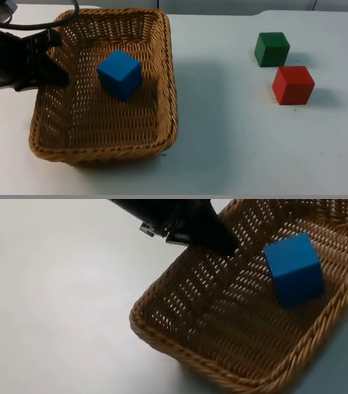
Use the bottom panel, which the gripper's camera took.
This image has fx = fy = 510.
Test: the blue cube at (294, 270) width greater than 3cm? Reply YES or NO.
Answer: YES.
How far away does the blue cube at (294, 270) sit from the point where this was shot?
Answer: About 54.3cm.
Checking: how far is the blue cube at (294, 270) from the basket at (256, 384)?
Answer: About 15.1cm.
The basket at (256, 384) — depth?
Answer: About 44.2cm.
